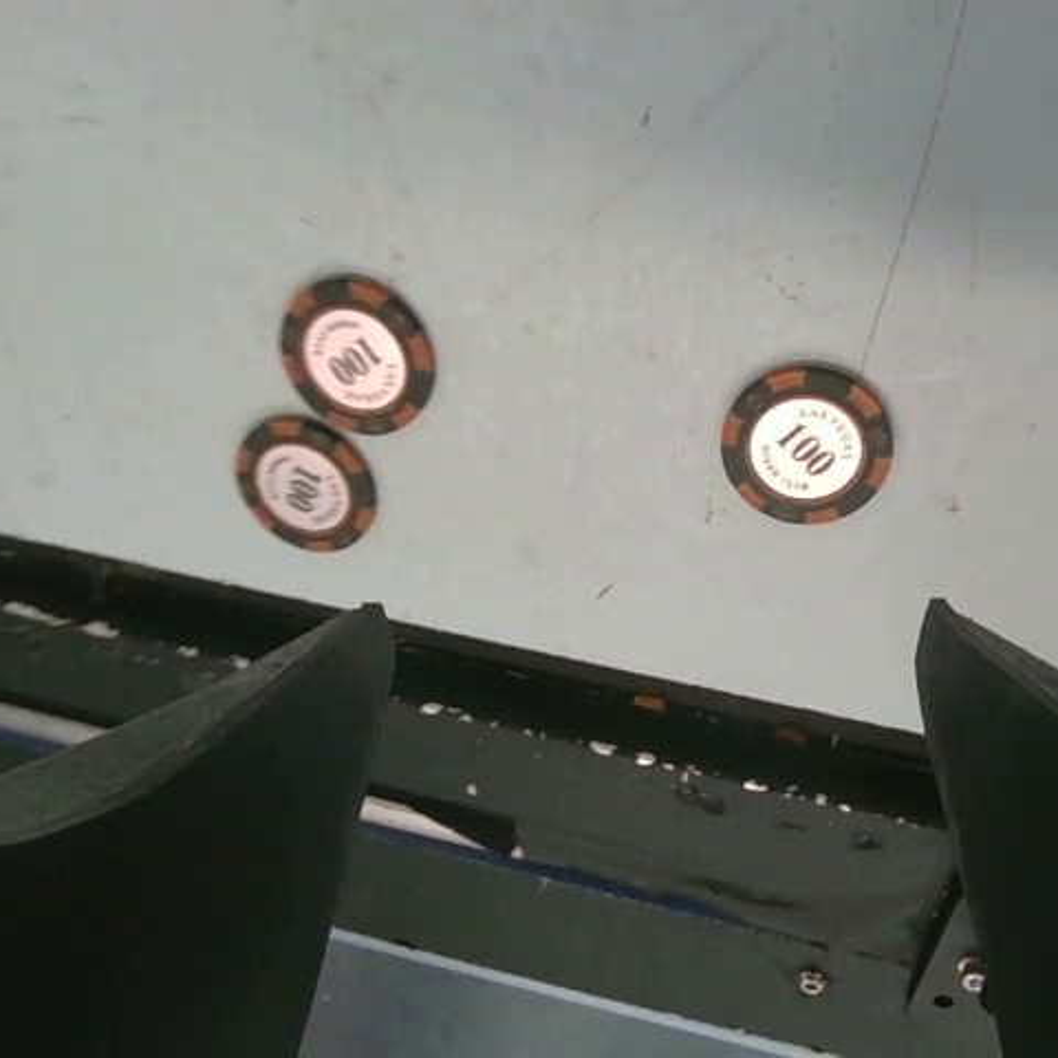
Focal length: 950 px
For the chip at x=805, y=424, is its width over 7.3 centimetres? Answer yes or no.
no
